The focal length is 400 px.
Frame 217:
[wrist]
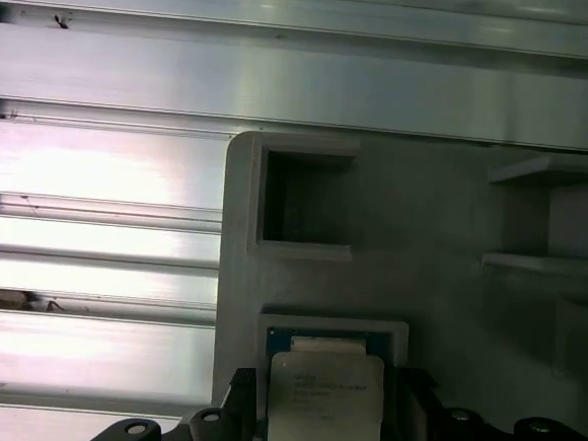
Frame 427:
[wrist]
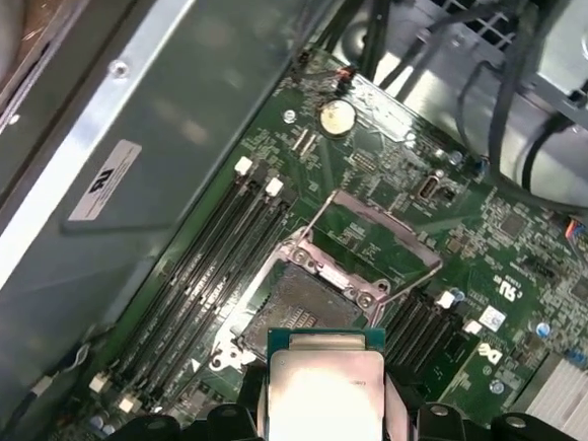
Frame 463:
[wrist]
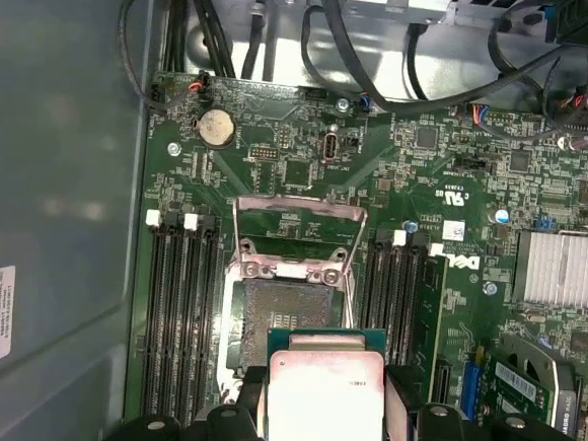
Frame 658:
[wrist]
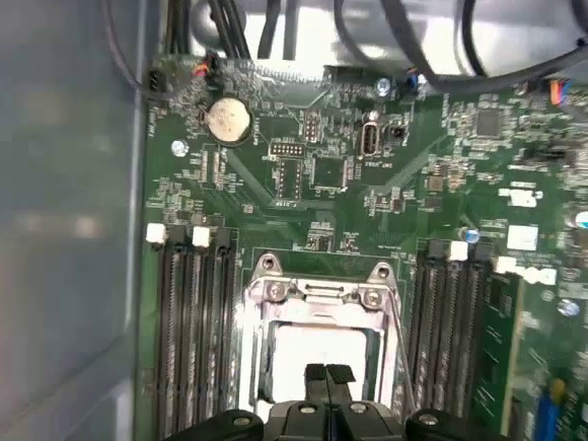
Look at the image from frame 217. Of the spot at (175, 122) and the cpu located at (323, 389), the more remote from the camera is the spot at (175, 122).
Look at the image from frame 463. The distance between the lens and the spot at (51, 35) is 0.140 metres.
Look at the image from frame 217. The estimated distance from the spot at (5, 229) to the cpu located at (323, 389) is 0.146 metres.
